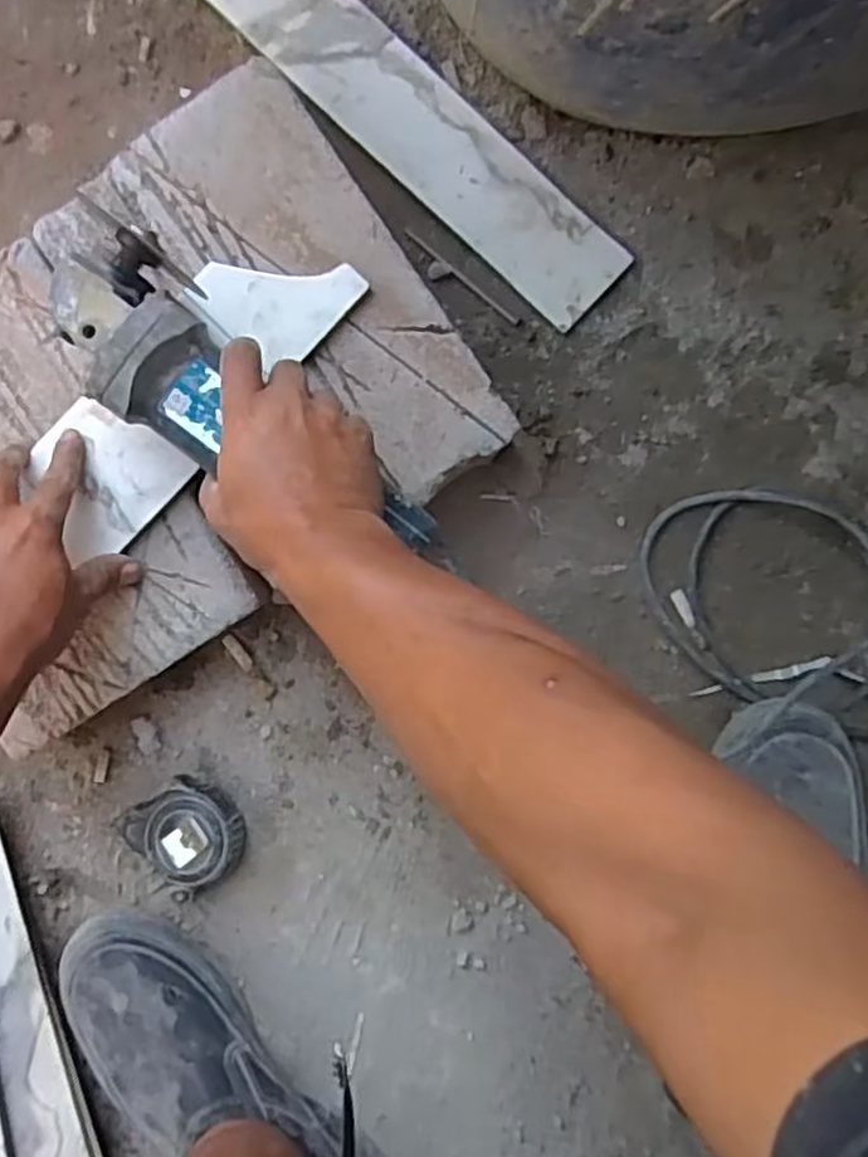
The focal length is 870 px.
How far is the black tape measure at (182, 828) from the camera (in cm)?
61.6
